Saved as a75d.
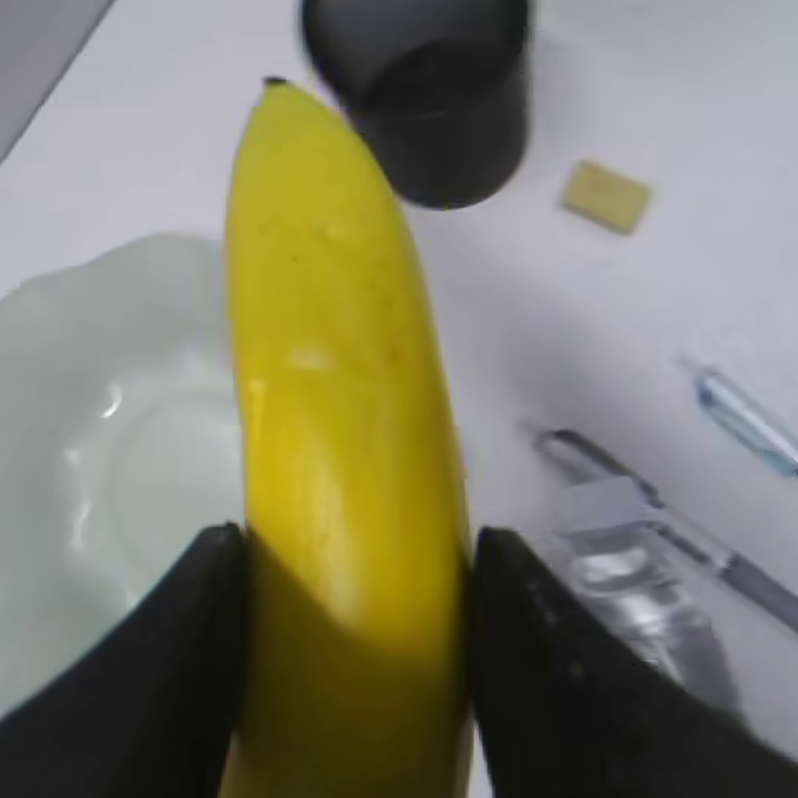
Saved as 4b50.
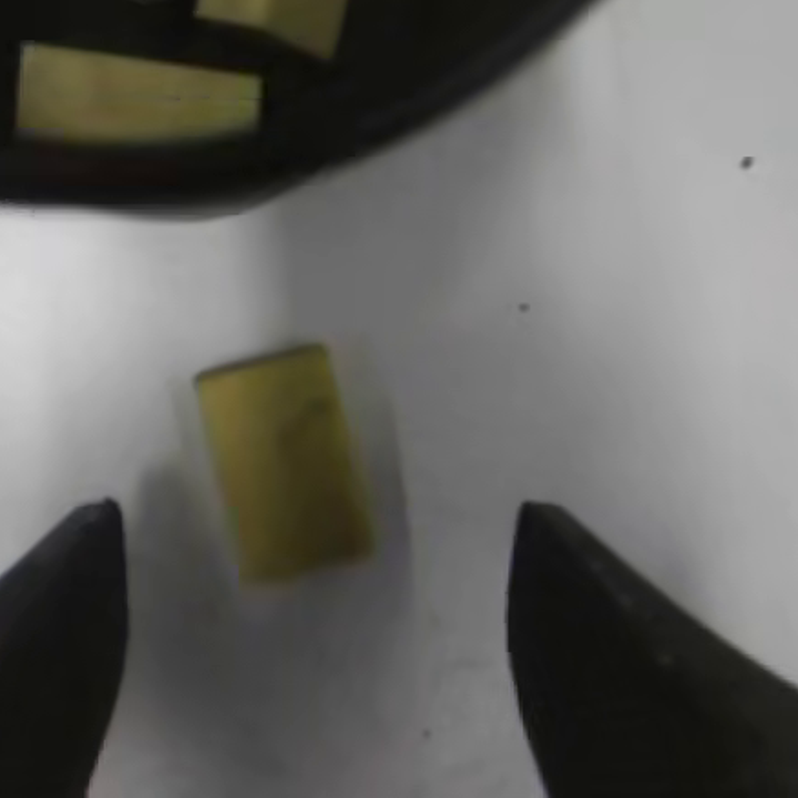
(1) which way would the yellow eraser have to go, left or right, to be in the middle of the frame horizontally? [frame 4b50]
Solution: right
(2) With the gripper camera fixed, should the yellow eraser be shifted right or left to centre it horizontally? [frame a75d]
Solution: left
